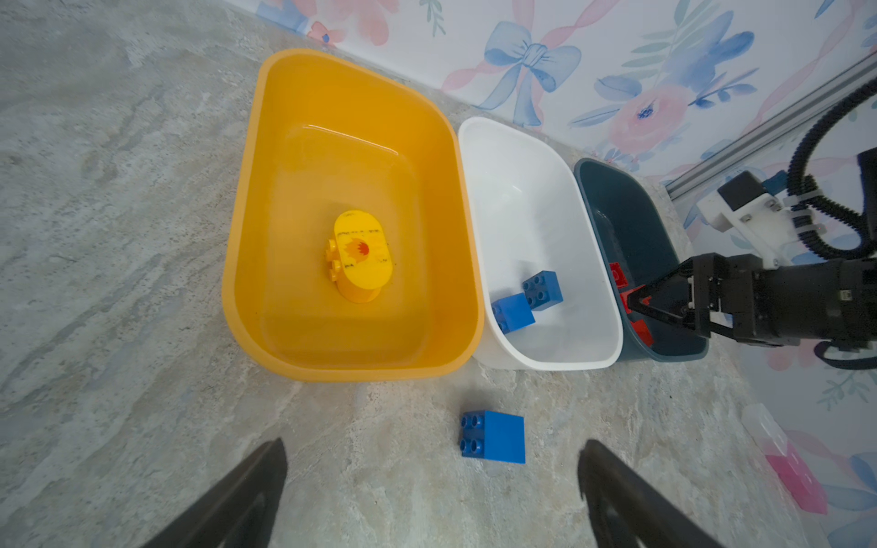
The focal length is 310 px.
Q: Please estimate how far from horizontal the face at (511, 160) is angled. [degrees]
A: 80°
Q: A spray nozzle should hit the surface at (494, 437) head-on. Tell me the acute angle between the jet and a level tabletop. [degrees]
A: 87°
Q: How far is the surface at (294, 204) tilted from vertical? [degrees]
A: 87°
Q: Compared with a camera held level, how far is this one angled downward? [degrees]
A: 52°
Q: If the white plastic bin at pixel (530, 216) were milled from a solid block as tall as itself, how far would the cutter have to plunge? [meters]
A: 0.063 m
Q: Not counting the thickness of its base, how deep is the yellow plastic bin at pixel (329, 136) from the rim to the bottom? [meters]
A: 0.064 m
